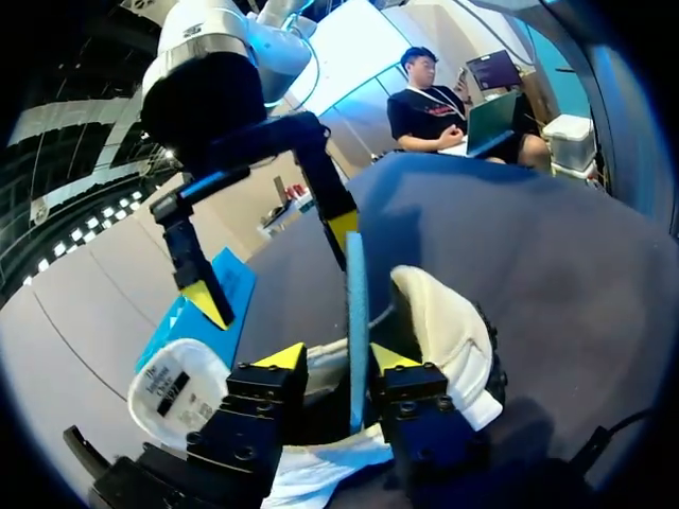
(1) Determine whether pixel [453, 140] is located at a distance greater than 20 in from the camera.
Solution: Yep.
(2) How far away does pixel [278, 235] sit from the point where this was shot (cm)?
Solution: Roughly 90.8 cm.
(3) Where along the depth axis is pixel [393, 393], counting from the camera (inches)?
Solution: Roughly 2.7 in.
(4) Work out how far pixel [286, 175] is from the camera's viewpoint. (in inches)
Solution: Roughly 84.1 in.
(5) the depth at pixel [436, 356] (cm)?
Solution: Roughly 8.2 cm.
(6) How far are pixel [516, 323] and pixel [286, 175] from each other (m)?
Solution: Roughly 2.293 m.
